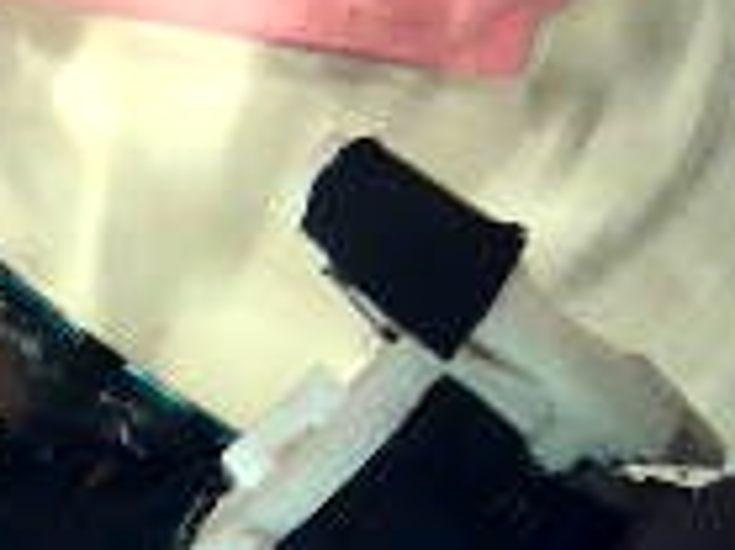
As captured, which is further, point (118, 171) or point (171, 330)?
point (171, 330)

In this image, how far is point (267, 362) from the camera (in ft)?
0.845

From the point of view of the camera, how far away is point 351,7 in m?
0.127

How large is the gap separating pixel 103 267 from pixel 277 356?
0.441 feet

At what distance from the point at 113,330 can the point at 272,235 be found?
0.171 m

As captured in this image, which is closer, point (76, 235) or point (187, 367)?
point (76, 235)

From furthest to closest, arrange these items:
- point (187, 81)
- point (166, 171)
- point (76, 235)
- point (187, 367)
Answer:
point (187, 367)
point (76, 235)
point (166, 171)
point (187, 81)

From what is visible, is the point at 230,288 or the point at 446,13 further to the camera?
the point at 230,288

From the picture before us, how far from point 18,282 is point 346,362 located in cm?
38.2

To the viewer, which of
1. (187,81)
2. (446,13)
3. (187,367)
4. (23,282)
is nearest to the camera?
(446,13)

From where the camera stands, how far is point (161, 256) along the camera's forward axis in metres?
0.225

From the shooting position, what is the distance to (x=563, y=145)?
167 millimetres

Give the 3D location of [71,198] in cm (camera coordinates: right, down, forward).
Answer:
(-19.2, -4.0, 21.2)

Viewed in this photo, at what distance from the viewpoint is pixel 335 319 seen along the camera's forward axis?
0.754 ft

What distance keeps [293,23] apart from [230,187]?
0.091 metres

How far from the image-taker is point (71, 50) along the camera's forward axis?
0.506 ft

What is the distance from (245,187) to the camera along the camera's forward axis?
0.192 metres

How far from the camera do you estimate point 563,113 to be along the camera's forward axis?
0.526 feet

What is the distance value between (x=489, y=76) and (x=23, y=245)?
343mm

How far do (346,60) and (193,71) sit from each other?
76mm

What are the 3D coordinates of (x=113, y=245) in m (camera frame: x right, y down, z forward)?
(-0.162, -0.011, 0.227)

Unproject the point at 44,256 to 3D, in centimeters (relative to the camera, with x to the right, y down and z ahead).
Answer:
(-24.4, 0.2, 24.7)

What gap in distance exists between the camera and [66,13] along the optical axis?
14.2 cm
